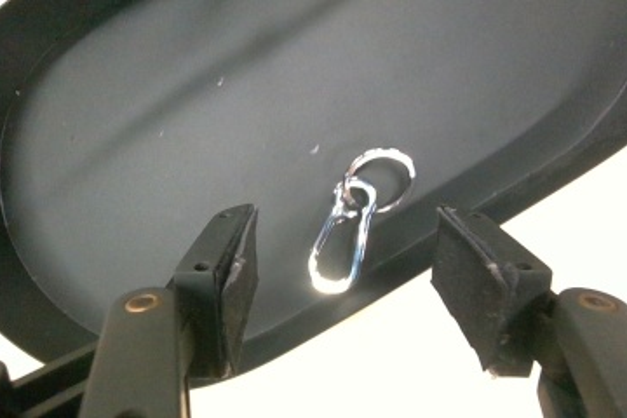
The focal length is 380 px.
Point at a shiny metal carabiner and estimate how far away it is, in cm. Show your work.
Location: (331, 286)
Opposite edges: (325, 291), (361, 182)
Size in the image = sqrt((361 - 325)^2 + (291 - 182)^2) = 115 px
True size: about 4.9 cm
Distance from the camera = focal length * true size / size in the image = 380 * 4.9 / 115 = 16.2 cm
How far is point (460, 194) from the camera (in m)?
0.161
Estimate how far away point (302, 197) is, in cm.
16.1
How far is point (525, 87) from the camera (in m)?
0.159
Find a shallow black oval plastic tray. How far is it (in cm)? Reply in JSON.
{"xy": [141, 114], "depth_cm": 15.8}
